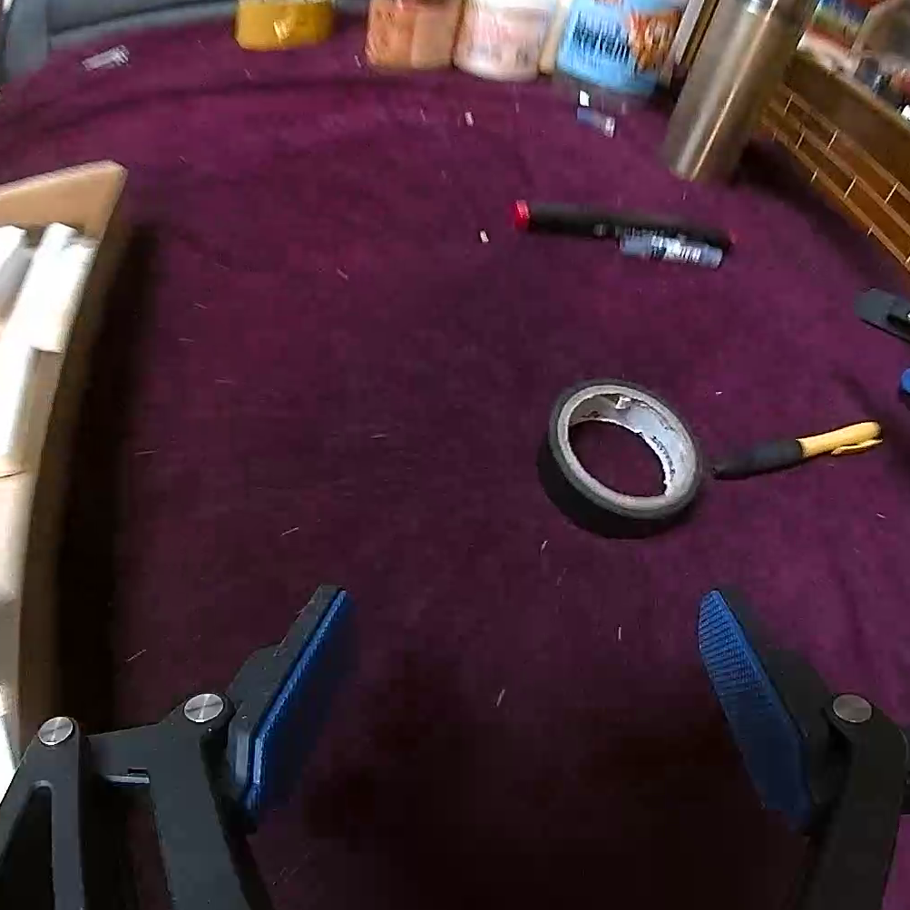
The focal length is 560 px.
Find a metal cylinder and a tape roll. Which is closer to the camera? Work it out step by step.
Metal cylinder: at (769, 2), depth: about 25.5 cm
Tape roll: at (602, 510), depth: about 17.4 cm
Depths: 17.4 < 25.5
Answer: tape roll
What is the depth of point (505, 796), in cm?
13.0
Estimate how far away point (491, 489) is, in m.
0.185
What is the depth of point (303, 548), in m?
0.158
